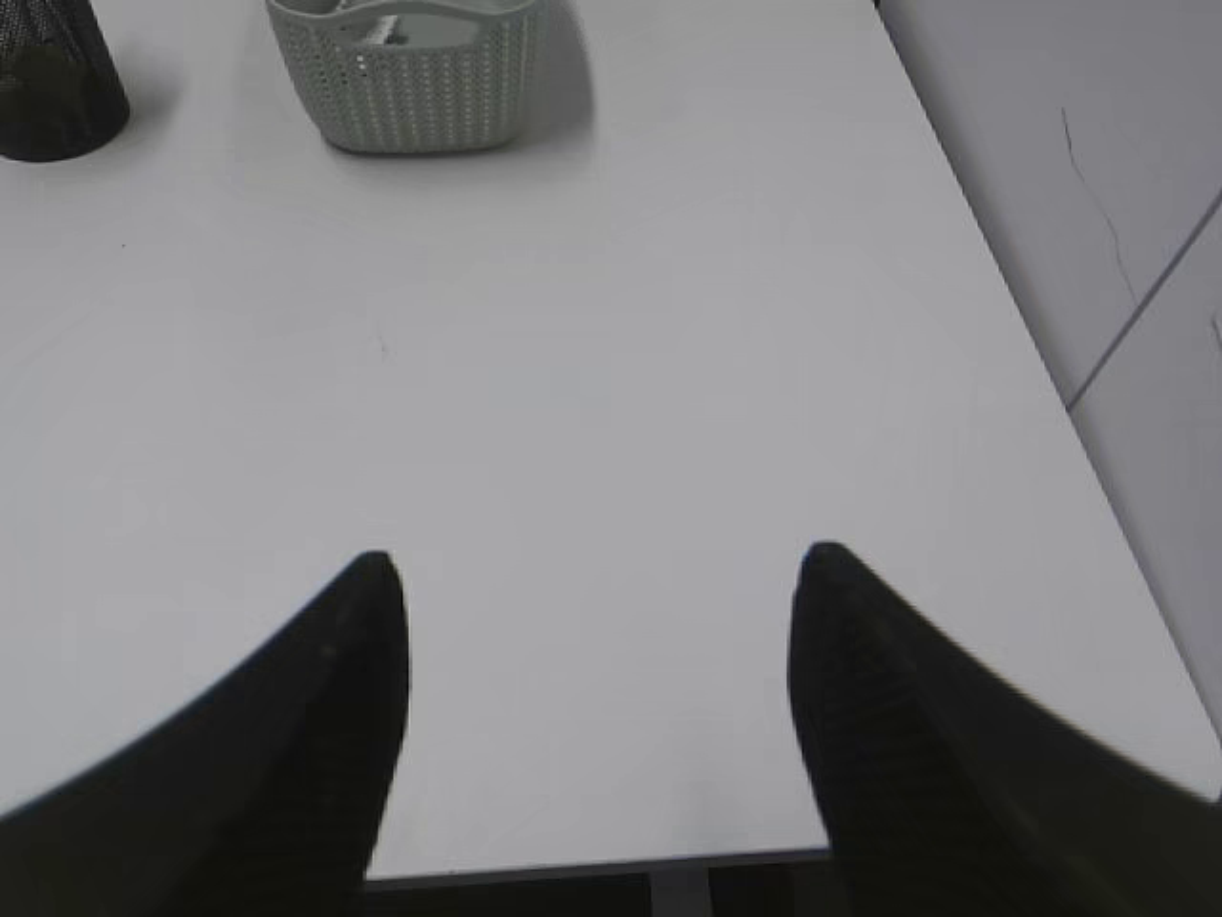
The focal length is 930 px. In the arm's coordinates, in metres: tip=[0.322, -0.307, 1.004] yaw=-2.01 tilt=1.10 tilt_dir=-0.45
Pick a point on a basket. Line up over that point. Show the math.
Basket: pixel (411, 86)
Spot straight below the gripper: below the picture
Offset right in the picture ≈ -0.089 m
Offset up in the picture ≈ 0.386 m
Picture right, in the arm's axes = (cos(yaw), sin(yaw)) = (cos(-2.01), sin(-2.01)) = (-0.425, -0.905)
Picture up, in the arm's axes = (-sin(yaw), cos(yaw)) = (0.905, -0.425)
Move = offset right × picture right + offset up × picture up = -0.089 × (-0.425, -0.905) + 0.386 × (0.905, -0.425) = (0.387, -0.084) m
Goal = tip + move = (0.322, -0.307) + (0.387, -0.084) = (0.709, -0.391) m
Length of the move = √(0.387² + (-0.084)²) = 0.396 m
Lined up already (within 0.02 m)? 0.396 ≥ 0.02, so no
